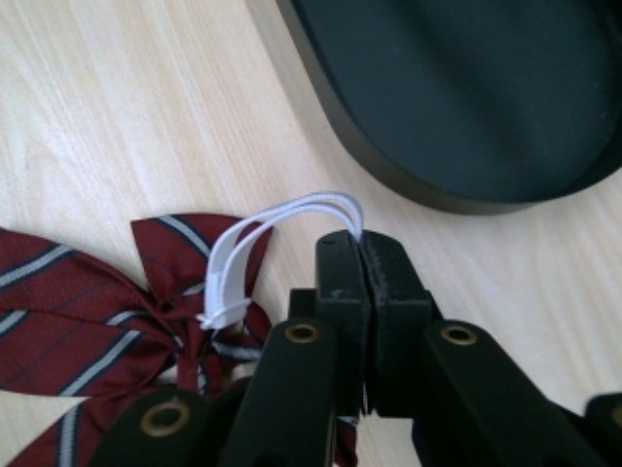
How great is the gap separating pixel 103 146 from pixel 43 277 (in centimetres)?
6.1

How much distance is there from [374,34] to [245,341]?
153mm

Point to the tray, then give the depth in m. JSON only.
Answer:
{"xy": [484, 96], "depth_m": 0.200}

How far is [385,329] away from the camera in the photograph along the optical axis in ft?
0.246

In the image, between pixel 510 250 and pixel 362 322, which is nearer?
pixel 362 322

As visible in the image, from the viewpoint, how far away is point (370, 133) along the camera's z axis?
0.641 feet

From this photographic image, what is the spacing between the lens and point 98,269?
0.174 meters

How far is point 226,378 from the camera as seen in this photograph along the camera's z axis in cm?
17.3

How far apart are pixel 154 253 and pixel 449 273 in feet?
0.424

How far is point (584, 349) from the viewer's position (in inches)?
7.54

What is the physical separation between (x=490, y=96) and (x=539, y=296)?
97mm

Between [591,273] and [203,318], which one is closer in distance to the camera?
[203,318]

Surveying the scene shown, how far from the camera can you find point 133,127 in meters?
0.191

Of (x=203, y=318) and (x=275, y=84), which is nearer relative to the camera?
(x=203, y=318)

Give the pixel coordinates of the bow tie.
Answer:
(67, 300)

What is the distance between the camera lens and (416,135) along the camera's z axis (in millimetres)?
196

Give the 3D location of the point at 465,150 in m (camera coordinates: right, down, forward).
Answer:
(0.072, -0.039, 0.197)

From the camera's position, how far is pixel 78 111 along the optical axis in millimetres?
190

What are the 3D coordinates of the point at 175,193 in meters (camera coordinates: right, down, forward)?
(-0.060, -0.018, 0.188)
